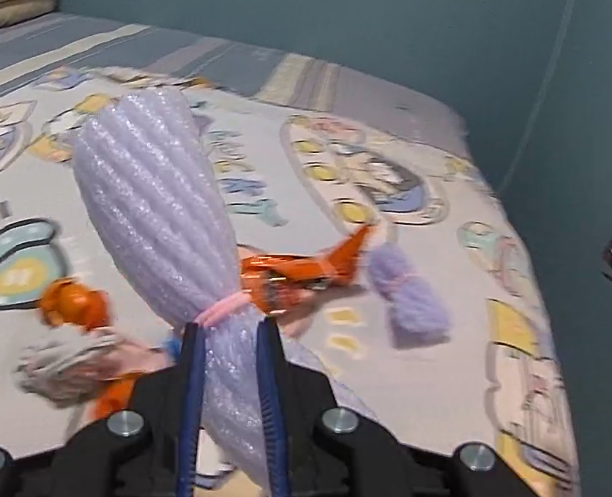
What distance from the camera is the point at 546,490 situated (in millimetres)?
312

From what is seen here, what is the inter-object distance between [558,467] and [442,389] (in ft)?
0.478

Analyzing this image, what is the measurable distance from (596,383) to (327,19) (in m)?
1.442

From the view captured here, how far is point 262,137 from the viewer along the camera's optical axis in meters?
0.731

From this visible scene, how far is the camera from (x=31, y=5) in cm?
138.2

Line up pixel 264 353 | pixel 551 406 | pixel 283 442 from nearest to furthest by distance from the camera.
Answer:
pixel 283 442 → pixel 264 353 → pixel 551 406

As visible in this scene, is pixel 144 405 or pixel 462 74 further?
pixel 462 74

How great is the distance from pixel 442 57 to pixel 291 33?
57.6 centimetres

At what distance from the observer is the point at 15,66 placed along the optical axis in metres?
0.937

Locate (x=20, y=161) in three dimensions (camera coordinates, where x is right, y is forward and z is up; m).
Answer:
(-0.386, 0.516, 0.118)

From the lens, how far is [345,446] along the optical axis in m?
0.072

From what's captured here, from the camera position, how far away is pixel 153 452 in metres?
0.069

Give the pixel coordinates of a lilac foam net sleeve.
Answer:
(162, 205)

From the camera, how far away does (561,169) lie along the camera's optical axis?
1256 mm

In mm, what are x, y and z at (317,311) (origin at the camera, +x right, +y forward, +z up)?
(12, 446, -62)

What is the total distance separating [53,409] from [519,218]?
1562mm

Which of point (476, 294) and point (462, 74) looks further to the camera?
point (462, 74)

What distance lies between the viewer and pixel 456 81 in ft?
5.078
